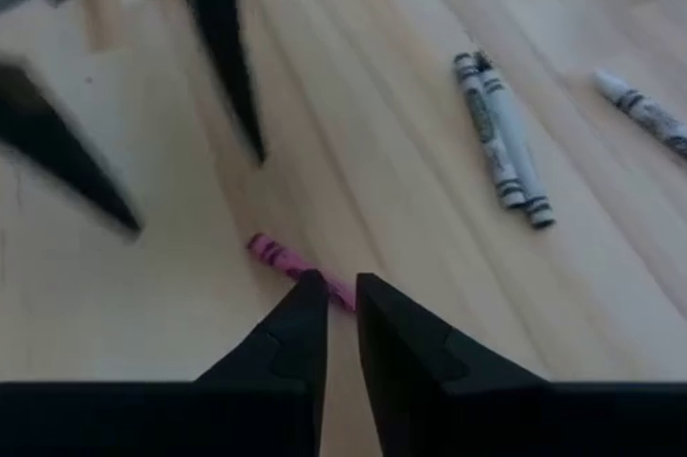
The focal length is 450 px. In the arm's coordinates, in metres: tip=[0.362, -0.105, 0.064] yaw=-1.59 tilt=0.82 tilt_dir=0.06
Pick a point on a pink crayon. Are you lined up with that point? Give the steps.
Pink crayon: pixel (266, 249)
Spot straight below the gripper: (346, 341)
Offset right in the picture ~ -0.032 m
Offset up in the picture ~ 0.036 m
Picture right, in the arm's axes = (cos(yaw), sin(yaw)) = (cos(-1.59), sin(-1.59)) = (-0.019, -1.000)
Picture up, in the arm's axes = (-sin(yaw), cos(yaw)) = (1.000, -0.019)
Move = offset right * picture right + offset up * picture up = -0.032 * (-0.019, -1.000) + 0.036 * (1.000, -0.019) = (0.037, 0.031) m
New position = tip + move = (0.362, -0.105) + (0.037, 0.031) = (0.399, -0.074) m
Length of the move = sqrt(0.037**2 + 0.031**2) = 0.048 m
Lined up (within 0.02 m)? 0.048 >= 0.02, so no
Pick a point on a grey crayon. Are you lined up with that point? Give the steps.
Grey crayon: pixel (500, 100)
Spot straight below the gripper: (346, 341)
Offset right in the picture ~ 0.072 m
Offset up in the picture ~ 0.102 m
Picture right, in the arm's axes = (cos(yaw), sin(yaw)) = (cos(-1.59), sin(-1.59)) = (-0.019, -1.000)
Picture up, in the arm's axes = (-sin(yaw), cos(yaw)) = (1.000, -0.019)
Move = offset right * picture right + offset up * picture up = 0.072 * (-0.019, -1.000) + 0.102 * (1.000, -0.019) = (0.101, -0.074) m
New position = tip + move = (0.362, -0.105) + (0.101, -0.074) = (0.463, -0.179) m
Length of the move = sqrt(0.101**2 + (-0.074)**2) = 0.125 m
Lined up (within 0.02 m)? 0.125 >= 0.02, so no
